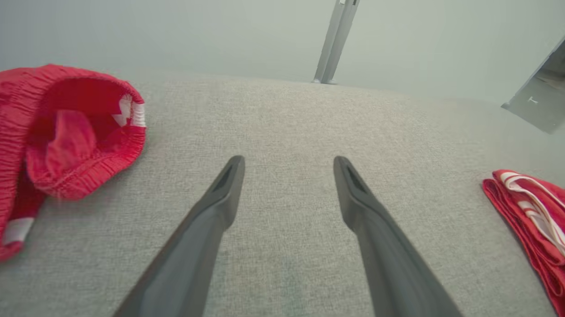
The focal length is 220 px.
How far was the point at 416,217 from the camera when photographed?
0.203 m

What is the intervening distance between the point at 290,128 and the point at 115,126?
0.175m

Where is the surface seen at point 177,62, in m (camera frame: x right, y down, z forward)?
(-0.294, -0.271, 0.608)

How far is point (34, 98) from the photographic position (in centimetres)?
12.1

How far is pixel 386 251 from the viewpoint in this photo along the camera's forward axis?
2.47 inches

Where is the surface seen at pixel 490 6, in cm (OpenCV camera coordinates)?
(69.5, -50.7, 68.0)

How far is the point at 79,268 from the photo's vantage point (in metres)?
0.131

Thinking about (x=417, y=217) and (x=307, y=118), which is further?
(x=307, y=118)

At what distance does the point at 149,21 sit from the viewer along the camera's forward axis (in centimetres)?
52.6

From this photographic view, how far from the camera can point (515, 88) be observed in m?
0.965

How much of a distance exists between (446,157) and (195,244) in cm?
32.0

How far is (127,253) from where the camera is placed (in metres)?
0.142

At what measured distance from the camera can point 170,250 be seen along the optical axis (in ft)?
0.214

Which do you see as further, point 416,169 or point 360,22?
point 360,22

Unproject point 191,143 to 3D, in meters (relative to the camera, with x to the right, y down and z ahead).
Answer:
(-0.089, -0.014, 0.217)

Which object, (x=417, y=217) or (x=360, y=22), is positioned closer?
(x=417, y=217)

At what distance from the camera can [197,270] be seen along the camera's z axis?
66 mm

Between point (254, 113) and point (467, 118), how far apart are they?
40.0 cm

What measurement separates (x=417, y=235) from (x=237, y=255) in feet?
0.495

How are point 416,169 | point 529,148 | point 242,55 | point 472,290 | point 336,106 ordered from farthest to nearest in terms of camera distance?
1. point 242,55
2. point 529,148
3. point 336,106
4. point 416,169
5. point 472,290

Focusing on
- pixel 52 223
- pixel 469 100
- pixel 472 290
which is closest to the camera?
pixel 52 223

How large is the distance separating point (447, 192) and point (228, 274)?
0.233 metres

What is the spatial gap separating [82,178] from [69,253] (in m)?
0.049
